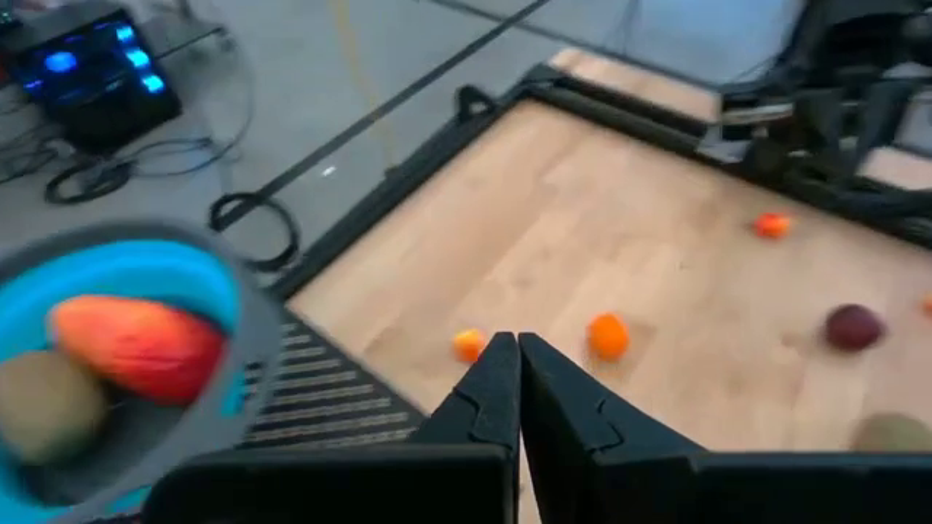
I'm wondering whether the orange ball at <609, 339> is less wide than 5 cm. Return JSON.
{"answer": true}
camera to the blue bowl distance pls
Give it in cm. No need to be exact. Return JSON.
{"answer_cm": 32}
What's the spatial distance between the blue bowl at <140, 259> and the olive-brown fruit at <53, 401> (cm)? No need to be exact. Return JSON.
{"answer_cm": 10}
